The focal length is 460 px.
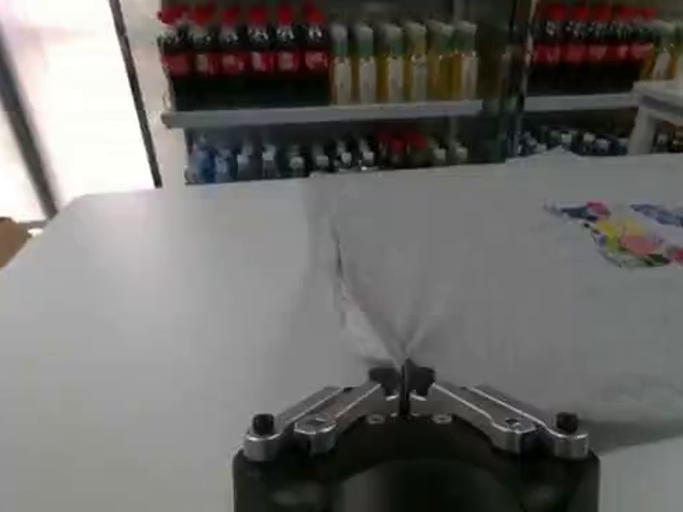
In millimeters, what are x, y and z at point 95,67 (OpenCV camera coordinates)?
(-894, -687, 1737)

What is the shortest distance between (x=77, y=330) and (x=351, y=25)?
3.830ft

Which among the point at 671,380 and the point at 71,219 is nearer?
the point at 671,380

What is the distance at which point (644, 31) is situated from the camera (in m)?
1.293

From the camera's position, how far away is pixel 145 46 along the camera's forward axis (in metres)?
1.277

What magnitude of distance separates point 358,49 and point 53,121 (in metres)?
1.267

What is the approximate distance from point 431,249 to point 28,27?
1877 millimetres

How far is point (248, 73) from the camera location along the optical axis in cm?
121.8

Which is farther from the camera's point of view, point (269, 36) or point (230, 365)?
point (269, 36)

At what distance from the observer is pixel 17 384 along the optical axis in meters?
0.292

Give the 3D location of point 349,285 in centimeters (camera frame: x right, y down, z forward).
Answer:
(0.7, 2.4, 36.5)

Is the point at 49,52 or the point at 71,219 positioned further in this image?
the point at 49,52

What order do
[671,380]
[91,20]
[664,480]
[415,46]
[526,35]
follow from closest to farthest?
[664,480] → [671,380] → [526,35] → [415,46] → [91,20]

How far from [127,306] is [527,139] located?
4.637 ft

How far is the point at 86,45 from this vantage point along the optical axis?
170.3 cm

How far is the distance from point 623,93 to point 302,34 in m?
0.963

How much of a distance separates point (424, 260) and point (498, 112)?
3.293 ft

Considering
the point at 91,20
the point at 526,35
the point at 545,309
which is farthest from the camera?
the point at 91,20

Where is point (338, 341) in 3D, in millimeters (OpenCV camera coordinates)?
(-1, 58, 314)

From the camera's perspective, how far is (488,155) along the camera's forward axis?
4.381 ft

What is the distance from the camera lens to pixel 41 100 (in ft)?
5.801

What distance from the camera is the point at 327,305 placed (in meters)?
0.350

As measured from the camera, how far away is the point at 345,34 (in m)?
1.220
